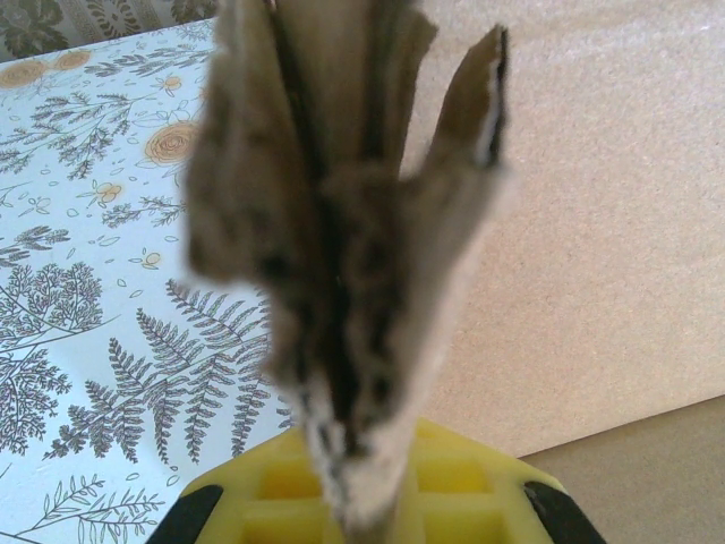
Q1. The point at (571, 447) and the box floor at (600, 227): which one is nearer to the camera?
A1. box floor at (600, 227)

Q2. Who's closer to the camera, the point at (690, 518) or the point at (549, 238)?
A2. point at (549, 238)

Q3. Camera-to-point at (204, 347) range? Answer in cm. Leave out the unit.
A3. 20.1

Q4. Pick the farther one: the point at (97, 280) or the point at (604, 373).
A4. point at (97, 280)

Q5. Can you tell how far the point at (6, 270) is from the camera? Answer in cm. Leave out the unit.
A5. 23.7

